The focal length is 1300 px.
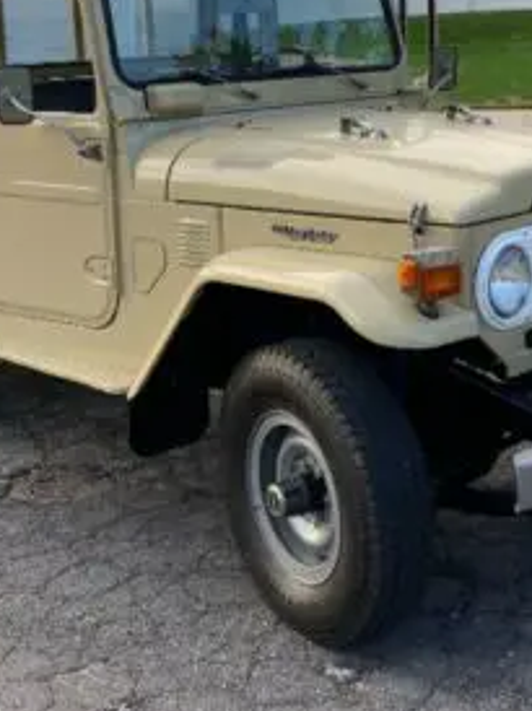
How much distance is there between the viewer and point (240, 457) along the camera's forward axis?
3.75 m

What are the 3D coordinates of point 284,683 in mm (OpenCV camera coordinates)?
(50, 835, 3499)

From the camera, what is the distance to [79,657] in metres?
3.68

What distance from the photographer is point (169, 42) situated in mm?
4196

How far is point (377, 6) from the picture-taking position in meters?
4.89

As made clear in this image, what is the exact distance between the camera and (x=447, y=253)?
10.5 ft

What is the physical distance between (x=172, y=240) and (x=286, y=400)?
69 centimetres

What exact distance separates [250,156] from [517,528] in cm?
150

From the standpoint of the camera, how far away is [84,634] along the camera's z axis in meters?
3.80

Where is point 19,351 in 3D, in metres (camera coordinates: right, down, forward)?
(-0.85, -0.02, 4.54)

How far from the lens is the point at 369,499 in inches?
130

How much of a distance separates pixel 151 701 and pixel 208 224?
1289 mm

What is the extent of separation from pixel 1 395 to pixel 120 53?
2.29m

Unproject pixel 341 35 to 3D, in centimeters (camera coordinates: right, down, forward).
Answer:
(28, -119, 473)

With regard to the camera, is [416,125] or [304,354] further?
[416,125]

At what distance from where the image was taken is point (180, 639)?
375 centimetres

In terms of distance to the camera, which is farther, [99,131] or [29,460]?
[29,460]

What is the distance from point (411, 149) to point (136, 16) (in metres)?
1.04

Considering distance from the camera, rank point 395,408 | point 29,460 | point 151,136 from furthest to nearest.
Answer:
point 29,460
point 151,136
point 395,408

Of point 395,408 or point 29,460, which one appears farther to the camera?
point 29,460

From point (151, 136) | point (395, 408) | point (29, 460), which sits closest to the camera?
point (395, 408)

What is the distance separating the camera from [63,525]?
4523 mm

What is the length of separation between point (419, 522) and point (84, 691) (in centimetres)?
97
